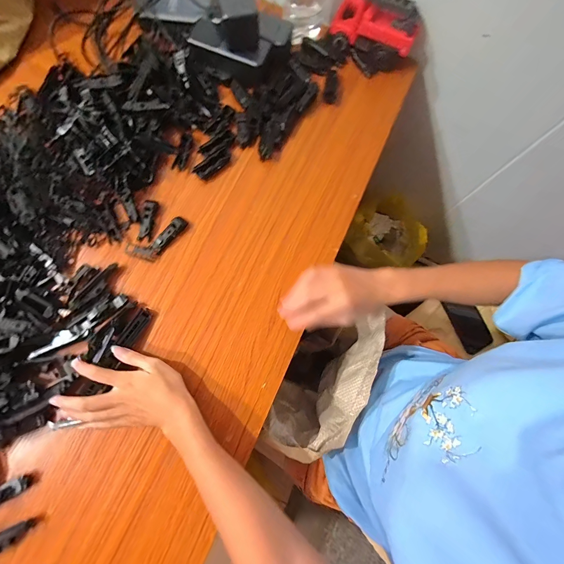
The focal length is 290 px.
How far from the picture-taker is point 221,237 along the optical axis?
0.44m

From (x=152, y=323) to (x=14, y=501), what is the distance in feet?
0.84

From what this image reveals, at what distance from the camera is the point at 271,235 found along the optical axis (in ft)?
1.48

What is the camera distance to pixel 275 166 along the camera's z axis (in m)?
0.48

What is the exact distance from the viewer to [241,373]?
1.300 ft

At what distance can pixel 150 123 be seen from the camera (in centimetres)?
44.4

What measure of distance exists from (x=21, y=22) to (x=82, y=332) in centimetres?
54.7

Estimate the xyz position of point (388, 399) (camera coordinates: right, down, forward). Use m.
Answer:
(0.161, 0.177, 0.431)

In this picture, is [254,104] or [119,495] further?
[254,104]

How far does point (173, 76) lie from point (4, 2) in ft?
0.99

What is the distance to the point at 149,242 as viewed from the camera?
427 mm

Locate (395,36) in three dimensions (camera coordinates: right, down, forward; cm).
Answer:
(19.0, -41.0, 48.0)

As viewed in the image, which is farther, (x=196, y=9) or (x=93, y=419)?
(x=196, y=9)

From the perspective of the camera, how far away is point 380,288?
0.38 metres

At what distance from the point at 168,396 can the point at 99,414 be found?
0.09 m

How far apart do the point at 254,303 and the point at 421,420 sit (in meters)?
0.25

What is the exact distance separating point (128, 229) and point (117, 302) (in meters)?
0.11

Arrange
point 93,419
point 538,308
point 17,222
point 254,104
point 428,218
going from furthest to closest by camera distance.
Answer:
point 428,218
point 254,104
point 17,222
point 93,419
point 538,308

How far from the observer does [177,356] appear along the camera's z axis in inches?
15.61

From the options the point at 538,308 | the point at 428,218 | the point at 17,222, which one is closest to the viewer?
the point at 538,308

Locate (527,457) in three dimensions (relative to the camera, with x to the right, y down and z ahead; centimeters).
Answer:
(17.5, 12.5, 20.4)

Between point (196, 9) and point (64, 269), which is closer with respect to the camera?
point (64, 269)

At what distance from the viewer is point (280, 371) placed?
398 mm
